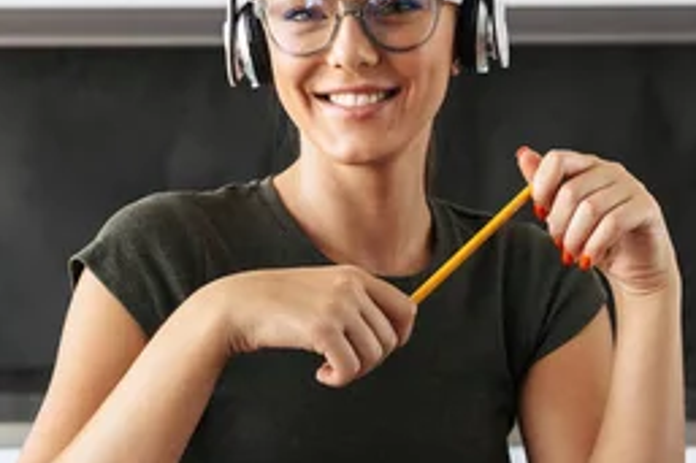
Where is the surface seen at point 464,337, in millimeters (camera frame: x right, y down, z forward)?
(101, 92, 1758)

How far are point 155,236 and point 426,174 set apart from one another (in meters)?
0.34

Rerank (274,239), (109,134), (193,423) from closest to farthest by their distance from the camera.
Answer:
(193,423)
(274,239)
(109,134)

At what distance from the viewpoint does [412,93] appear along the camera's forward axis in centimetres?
170

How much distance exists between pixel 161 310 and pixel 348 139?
8.4 inches

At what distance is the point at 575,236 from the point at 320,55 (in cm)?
33

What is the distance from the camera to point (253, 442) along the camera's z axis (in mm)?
1680

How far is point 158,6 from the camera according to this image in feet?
10.4

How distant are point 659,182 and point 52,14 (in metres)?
1.11

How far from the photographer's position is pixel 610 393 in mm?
1655

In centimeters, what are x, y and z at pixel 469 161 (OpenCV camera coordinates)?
(21, -12, 356)

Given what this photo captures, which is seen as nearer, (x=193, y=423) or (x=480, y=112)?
(x=193, y=423)

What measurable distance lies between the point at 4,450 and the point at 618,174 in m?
1.60

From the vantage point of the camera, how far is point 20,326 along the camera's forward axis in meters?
3.52

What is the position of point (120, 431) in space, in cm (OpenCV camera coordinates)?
(-17, 15, 149)

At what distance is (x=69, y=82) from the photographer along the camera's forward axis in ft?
11.6

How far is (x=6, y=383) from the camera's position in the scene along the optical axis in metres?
3.25

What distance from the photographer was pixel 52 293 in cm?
353

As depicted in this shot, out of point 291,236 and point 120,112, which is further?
point 120,112

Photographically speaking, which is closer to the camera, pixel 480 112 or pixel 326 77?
pixel 326 77

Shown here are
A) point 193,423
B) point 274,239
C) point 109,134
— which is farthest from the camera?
point 109,134

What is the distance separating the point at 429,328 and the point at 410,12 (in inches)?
10.9

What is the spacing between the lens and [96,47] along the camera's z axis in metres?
3.54
